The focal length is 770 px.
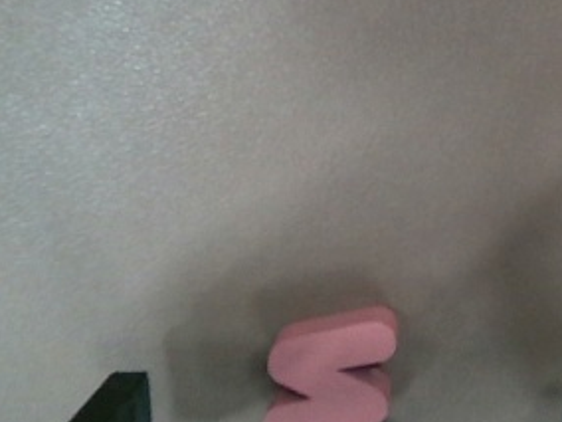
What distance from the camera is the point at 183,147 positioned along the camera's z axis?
0.504 feet

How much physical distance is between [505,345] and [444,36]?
0.063m

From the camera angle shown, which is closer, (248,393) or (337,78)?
(337,78)

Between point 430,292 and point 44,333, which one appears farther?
point 44,333

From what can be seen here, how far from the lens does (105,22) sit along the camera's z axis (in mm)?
149

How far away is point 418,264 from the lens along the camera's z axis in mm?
151

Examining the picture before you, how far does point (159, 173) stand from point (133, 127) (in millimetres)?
10

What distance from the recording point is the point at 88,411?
5.74 inches

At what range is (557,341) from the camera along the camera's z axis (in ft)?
0.491

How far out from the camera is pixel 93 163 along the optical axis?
0.159m

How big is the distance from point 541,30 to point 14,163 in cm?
10.6

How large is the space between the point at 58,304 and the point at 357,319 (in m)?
0.063

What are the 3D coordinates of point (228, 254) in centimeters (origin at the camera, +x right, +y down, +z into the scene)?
(-1.0, 0.8, 15.9)

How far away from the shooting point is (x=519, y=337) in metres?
0.151

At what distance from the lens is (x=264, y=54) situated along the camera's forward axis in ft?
0.473

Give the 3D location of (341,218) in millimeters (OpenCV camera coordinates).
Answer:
(12, 1, 151)

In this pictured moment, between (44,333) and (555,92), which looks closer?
(555,92)

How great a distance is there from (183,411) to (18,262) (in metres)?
0.046

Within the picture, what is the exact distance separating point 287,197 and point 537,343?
58mm

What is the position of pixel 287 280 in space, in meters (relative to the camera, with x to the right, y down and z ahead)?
(0.002, 0.014, 0.158)

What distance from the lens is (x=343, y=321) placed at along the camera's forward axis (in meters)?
0.152
